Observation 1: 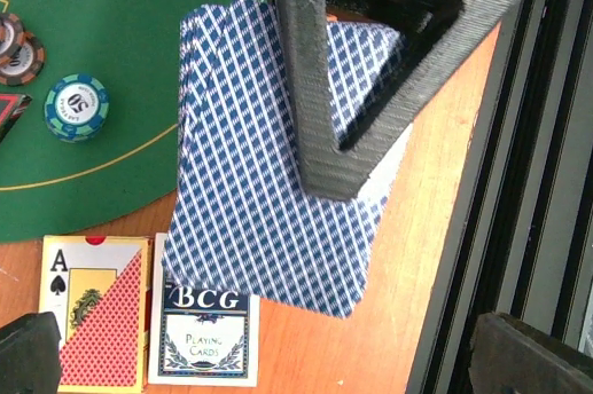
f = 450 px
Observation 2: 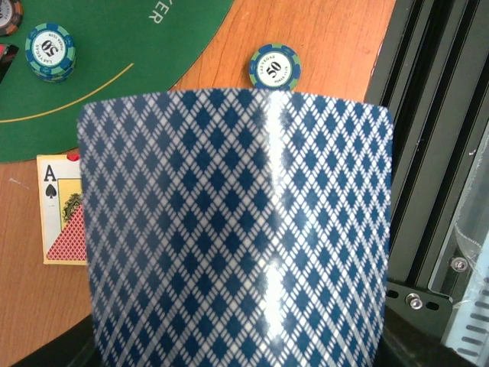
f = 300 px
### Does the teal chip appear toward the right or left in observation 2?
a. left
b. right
a

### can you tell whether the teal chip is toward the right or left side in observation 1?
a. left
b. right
a

